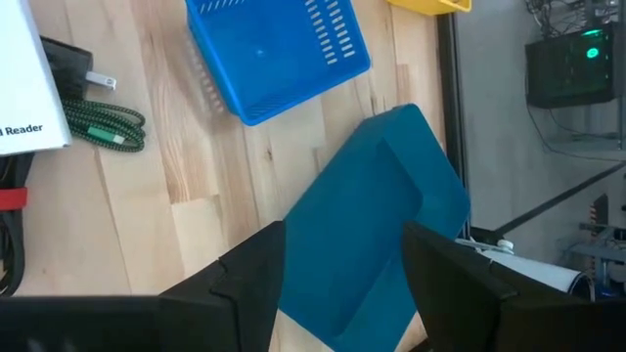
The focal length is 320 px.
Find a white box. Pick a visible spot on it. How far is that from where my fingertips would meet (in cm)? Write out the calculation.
Where the fingertips would meet: pixel (344, 232), depth: about 10.9 cm
White box: pixel (33, 122), depth: about 18.8 cm
Forward = object depth - fingertip depth = 18.8 - 10.9 = 7.9 cm
Right of the fingertips: about -17.7 cm
Down from the fingertips: about -5.2 cm
Straight-line distance = sqrt(forward^2 + right^2 + down^2) = sqrt(7.9^2 + (-17.7)^2 + (-5.2)^2) = 20.1 cm
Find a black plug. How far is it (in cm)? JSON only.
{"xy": [70, 60], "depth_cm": 21.1}
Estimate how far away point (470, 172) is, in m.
2.04
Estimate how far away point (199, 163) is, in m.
0.29
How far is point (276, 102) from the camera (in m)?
0.29
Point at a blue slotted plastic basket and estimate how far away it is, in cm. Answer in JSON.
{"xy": [284, 49], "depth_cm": 33.1}
